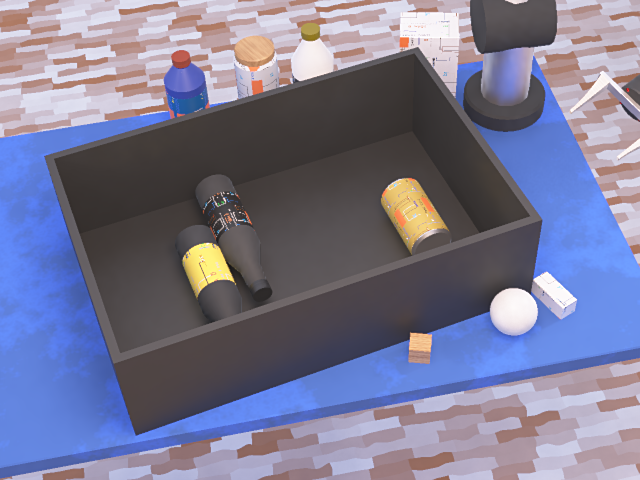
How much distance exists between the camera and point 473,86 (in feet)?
6.294

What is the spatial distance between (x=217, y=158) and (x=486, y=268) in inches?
18.61

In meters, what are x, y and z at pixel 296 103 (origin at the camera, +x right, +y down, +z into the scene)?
(-0.036, -0.211, 1.754)

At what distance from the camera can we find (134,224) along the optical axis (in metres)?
1.785

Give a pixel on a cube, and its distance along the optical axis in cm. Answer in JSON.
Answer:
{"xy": [420, 348], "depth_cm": 157.4}

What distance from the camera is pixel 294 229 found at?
176.5 centimetres

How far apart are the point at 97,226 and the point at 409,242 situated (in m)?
0.493

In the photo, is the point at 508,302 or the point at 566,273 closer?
the point at 508,302

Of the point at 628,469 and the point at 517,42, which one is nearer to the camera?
the point at 517,42

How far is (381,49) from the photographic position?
320.4 centimetres

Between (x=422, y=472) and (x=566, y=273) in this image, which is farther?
(x=422, y=472)

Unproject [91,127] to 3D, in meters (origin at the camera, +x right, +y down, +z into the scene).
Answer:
(-0.391, -0.193, 1.941)

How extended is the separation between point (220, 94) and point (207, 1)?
0.423m

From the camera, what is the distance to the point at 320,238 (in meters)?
1.750

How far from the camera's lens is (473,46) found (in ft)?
10.487

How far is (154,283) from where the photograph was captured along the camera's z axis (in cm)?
170.4

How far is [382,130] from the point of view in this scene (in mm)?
1870

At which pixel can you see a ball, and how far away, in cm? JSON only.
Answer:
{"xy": [513, 311], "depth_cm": 157.1}

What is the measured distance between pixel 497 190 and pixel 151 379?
21.97 inches
